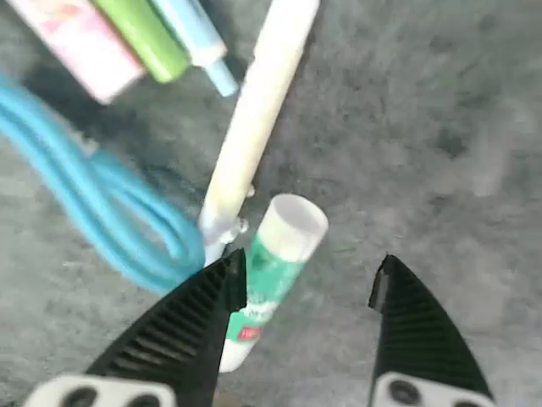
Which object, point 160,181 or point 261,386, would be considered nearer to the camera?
point 160,181

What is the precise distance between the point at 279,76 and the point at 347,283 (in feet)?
0.277

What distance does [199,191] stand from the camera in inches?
5.11

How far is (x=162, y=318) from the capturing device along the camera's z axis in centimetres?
9.6

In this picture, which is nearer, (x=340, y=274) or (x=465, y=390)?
(x=465, y=390)

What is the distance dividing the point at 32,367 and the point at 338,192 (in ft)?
0.611

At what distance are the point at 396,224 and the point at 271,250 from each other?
0.045 meters

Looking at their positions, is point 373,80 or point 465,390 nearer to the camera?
point 465,390

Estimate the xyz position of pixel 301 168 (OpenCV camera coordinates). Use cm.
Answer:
(0.7, -1.1, 12.3)

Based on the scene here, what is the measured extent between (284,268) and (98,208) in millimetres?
57

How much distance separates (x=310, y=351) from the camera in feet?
0.566

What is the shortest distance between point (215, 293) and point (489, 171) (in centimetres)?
9.1

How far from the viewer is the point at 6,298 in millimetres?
167

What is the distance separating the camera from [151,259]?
112 mm

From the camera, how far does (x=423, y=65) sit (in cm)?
10.4

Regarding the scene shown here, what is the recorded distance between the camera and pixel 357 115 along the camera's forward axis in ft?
0.369

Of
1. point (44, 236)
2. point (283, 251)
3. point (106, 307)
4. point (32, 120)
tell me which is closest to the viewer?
point (32, 120)

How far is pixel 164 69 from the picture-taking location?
0.094 metres

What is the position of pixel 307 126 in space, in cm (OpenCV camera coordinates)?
(0.9, -2.3, 11.5)

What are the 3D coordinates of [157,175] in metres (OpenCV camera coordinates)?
(-0.041, -0.009, 0.127)

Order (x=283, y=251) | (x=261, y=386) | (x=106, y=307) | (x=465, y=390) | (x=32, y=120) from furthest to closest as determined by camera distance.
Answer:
(x=261, y=386) → (x=106, y=307) → (x=283, y=251) → (x=32, y=120) → (x=465, y=390)

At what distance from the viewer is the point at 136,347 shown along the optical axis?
3.42 inches

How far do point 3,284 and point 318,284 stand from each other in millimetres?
133
